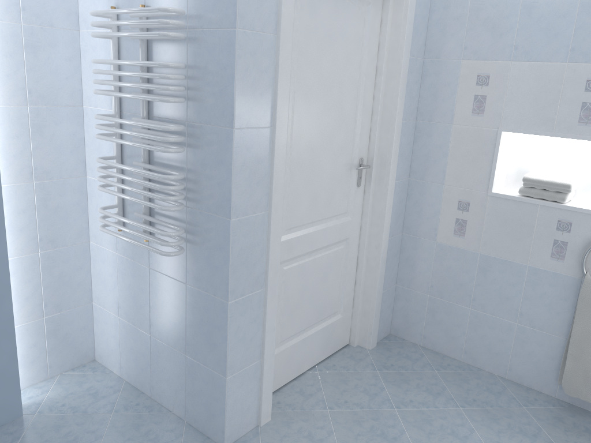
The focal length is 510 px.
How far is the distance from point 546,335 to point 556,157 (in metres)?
0.93

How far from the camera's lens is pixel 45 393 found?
2.44m

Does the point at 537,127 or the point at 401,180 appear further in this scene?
the point at 401,180

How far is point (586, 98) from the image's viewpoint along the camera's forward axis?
2.35 m

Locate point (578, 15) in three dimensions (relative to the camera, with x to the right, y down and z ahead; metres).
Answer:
(1.28, -0.93, 2.32)

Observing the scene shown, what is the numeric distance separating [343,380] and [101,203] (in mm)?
1520

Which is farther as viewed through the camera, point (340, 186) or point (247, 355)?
point (340, 186)

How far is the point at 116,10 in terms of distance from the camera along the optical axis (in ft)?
6.19

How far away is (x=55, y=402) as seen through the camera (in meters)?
2.38

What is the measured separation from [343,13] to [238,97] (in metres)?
0.87

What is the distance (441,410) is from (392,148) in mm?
1344

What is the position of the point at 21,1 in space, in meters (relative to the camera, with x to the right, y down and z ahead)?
(-1.12, -0.90, 2.09)

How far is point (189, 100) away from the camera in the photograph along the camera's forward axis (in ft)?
6.31

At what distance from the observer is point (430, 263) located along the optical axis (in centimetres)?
299

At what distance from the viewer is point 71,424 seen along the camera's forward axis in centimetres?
224

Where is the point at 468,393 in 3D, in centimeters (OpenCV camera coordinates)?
(90, 89, 266)

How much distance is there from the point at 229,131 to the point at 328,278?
1.19 meters

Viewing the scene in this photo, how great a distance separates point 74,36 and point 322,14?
1.11 metres

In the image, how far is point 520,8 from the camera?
2.46 m

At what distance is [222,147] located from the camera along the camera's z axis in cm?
185

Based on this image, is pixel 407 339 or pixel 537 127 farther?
pixel 407 339

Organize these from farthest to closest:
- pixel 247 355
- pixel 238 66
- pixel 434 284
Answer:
pixel 434 284 → pixel 247 355 → pixel 238 66

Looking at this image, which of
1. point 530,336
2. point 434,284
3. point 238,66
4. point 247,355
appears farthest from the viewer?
point 434,284
